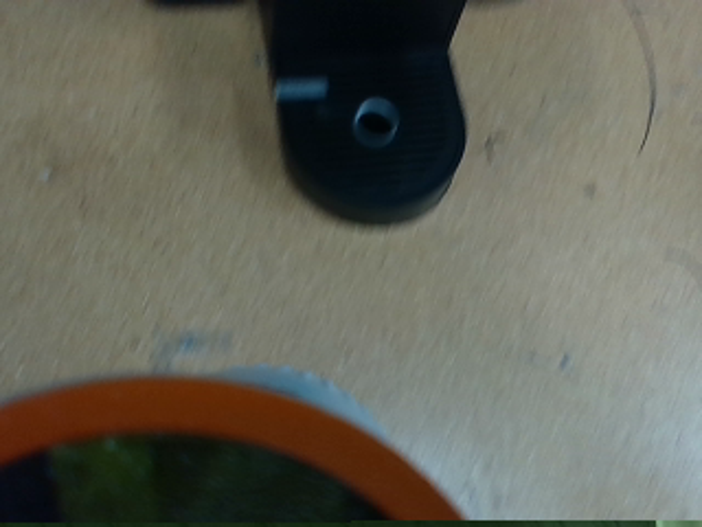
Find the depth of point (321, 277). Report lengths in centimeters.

41.2 centimeters.

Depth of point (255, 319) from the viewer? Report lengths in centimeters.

39.7 centimeters.

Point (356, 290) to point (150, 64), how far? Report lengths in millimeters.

204 millimeters.

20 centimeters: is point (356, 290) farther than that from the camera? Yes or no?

Yes.

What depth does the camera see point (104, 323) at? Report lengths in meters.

0.384 meters.

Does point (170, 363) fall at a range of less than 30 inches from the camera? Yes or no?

Yes.

